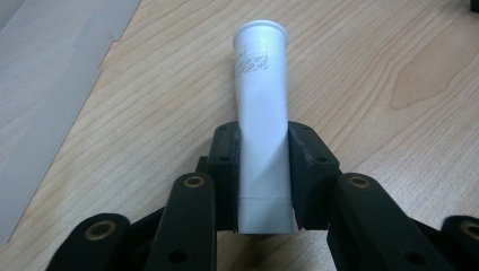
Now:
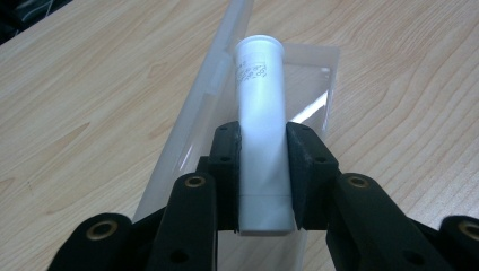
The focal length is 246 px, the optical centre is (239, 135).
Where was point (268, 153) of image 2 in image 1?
moved
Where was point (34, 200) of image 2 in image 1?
out of view
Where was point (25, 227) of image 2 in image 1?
out of view
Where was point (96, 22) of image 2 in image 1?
out of view
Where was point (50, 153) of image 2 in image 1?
out of view
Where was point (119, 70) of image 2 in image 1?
out of view
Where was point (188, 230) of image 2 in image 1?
on the gripper
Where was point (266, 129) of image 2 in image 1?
moved
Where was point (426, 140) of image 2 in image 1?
[232, 32]
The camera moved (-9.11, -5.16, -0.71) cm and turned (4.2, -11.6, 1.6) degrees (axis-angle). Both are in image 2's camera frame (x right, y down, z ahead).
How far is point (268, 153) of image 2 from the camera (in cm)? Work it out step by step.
Same point in image 1: it moved, so can't triangulate
Depth by eye ≈ 9.5 cm
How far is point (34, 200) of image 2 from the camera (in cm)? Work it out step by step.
Same point in image 1: out of view, so can't triangulate
Depth by eye ≈ 18.5 cm
